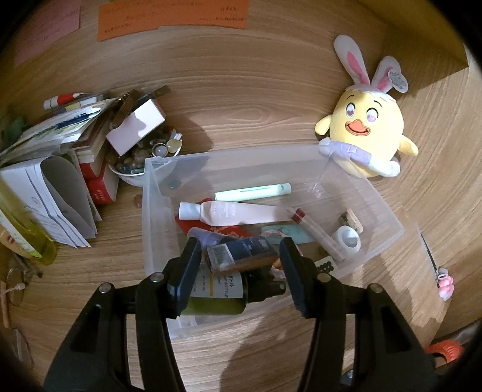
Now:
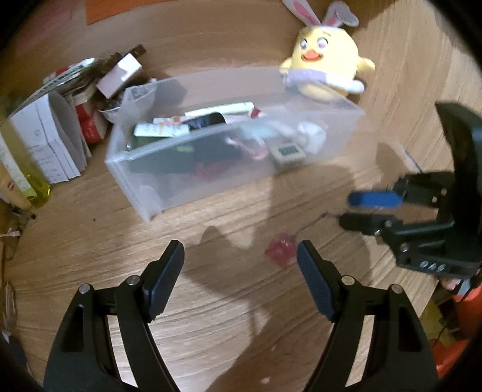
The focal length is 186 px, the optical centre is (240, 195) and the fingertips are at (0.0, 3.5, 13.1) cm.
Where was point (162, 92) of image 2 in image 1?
[187, 163]
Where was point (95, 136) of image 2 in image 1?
[106, 198]
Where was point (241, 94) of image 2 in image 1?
[278, 171]
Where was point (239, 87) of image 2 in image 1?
[277, 164]
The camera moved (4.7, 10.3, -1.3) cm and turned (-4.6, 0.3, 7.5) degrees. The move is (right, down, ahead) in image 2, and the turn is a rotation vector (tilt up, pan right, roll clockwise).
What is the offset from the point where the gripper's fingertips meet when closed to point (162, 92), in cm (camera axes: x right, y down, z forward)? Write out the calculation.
Match in image 1: (187, 163)
Lens distortion: too large to triangulate
Depth by eye ≈ 20.8 cm
Right of the camera ≈ -10.7 cm
Down from the camera ≈ -14.0 cm
From the fingertips = (right, down, depth) - fingertips = (-10.7, -14.0, 20.8) - (0.0, 3.5, 13.1) = (-10.7, -17.5, 7.7) cm
Between the fingers? no
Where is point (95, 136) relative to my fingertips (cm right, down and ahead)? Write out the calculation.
Match in image 1: (106, 198)
Lens distortion: too large to triangulate
Depth by eye ≈ 21.0 cm
Right of the camera ≈ -22.4 cm
Down from the camera ≈ -9.1 cm
From the fingertips = (right, down, depth) - fingertips = (-22.4, -9.1, 21.0) - (0.0, 3.5, 13.1) = (-22.4, -12.6, 7.9) cm
Between the fingers? no
